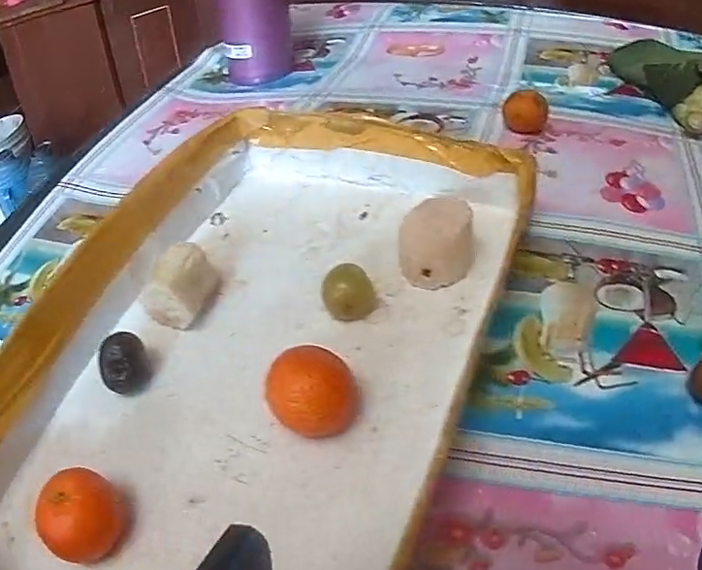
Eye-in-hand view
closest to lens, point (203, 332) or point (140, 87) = point (203, 332)
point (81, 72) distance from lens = 142.2 cm
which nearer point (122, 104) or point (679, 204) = point (679, 204)
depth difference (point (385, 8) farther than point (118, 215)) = 30.8 cm
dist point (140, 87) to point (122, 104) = 6.2 cm
